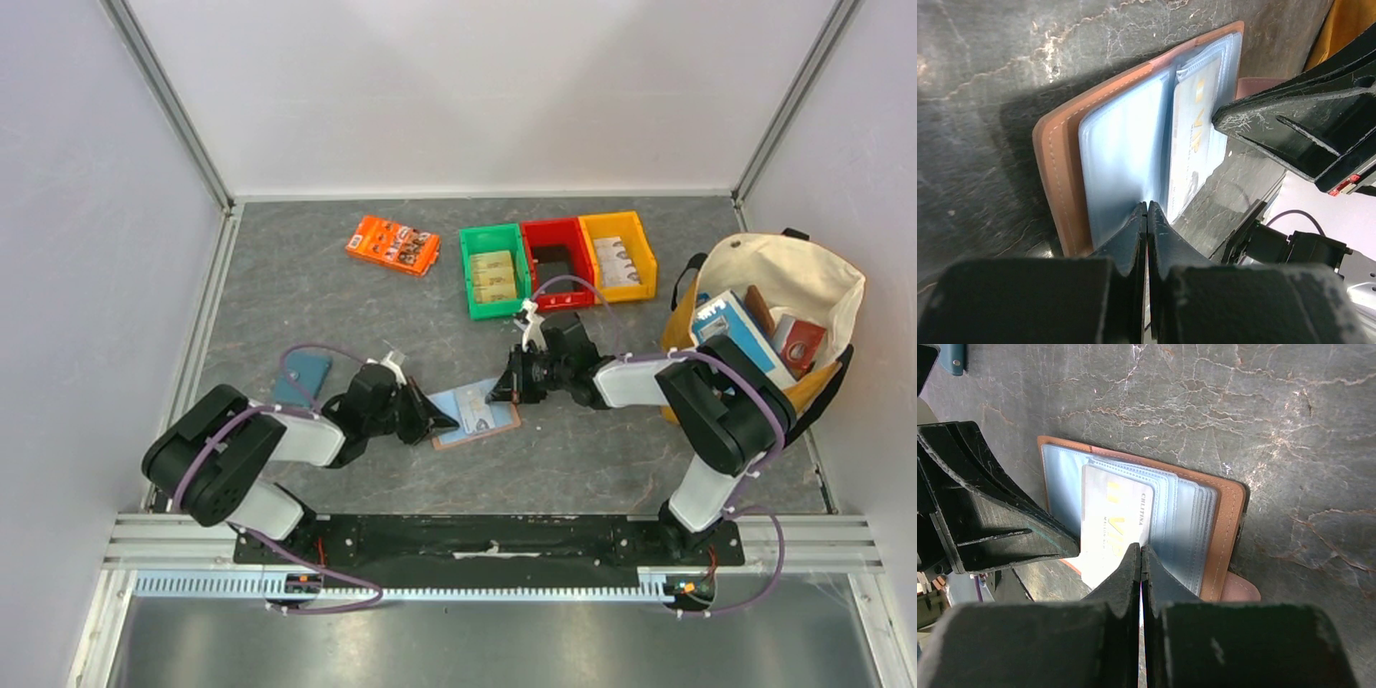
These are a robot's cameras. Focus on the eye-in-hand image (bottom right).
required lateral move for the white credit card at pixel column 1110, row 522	left
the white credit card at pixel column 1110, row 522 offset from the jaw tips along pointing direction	2.1 centimeters
